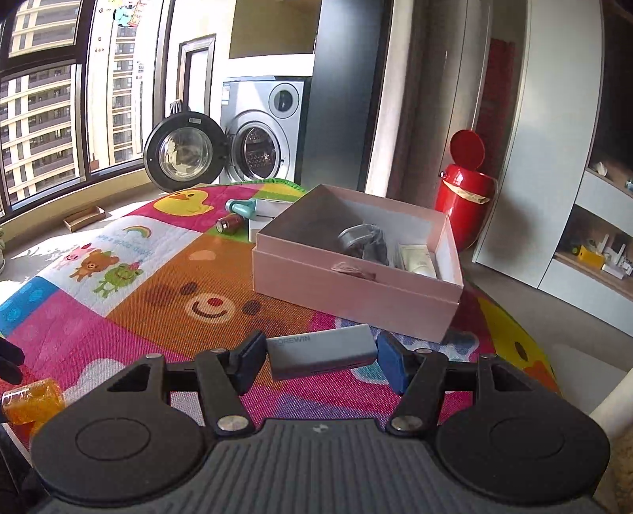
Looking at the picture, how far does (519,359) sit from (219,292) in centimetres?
33.7

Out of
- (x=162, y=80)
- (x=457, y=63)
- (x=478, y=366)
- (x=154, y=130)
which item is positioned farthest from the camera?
(x=162, y=80)

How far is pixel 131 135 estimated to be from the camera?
187.3 centimetres

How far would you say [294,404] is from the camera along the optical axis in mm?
199

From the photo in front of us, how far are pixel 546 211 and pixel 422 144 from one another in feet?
2.536

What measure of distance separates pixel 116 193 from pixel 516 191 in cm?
259.6

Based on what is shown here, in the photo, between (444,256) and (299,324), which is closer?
(299,324)

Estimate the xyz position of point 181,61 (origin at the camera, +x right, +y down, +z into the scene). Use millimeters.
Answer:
(-1007, -1488, 1576)

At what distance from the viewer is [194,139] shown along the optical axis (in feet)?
4.970

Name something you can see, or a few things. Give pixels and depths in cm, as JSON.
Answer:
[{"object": "cream tube", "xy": [419, 259], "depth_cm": 35.6}, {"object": "washing machine", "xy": [261, 135], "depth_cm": 150.9}, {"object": "grey power bank", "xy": [317, 356], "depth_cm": 12.4}, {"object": "open pink box", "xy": [356, 285], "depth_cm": 26.1}, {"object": "red bin", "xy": [465, 206], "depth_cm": 107.6}]

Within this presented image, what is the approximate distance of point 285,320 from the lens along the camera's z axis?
0.906 feet

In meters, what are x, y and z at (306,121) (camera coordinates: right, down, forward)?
(-0.067, -0.691, 1.292)

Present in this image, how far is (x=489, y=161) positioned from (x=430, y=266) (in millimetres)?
1469

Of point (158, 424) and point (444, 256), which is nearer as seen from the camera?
point (158, 424)

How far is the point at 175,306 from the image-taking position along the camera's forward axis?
0.269 metres

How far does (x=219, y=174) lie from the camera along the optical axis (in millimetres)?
1642

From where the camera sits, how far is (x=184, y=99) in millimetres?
1723

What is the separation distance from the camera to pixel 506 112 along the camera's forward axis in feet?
4.236
